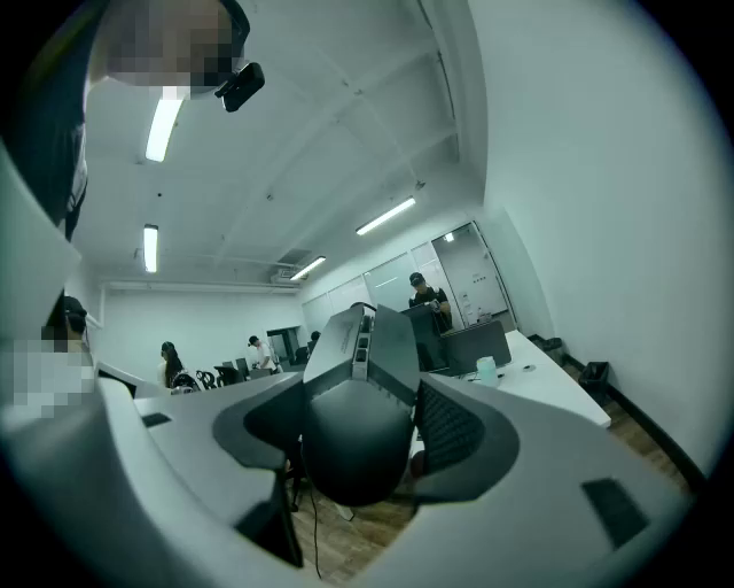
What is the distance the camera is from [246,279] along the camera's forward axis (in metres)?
4.097

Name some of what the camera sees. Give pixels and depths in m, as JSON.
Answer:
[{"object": "dark grey mouse", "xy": [357, 401], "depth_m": 0.073}]

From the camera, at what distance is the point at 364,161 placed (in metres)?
2.421

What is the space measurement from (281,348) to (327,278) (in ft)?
8.193

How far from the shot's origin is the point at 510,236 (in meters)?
1.966

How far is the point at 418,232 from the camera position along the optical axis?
3.307m

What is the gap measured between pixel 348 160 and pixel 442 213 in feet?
6.421

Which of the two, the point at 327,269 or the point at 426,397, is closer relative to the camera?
the point at 426,397

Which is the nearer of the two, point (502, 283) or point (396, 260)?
point (502, 283)

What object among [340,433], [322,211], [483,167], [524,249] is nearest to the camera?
[340,433]

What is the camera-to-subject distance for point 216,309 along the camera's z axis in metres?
3.385

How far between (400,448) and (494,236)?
3489 millimetres

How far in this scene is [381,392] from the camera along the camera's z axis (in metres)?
0.076

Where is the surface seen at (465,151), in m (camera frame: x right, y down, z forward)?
(1.702, -2.440, 2.282)

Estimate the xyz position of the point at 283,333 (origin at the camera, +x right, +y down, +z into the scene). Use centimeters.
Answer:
(-252.1, 127.9, 488.0)

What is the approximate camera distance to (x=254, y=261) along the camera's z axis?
362.4 centimetres

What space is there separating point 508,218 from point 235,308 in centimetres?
578.1

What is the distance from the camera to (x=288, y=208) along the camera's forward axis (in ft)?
9.441
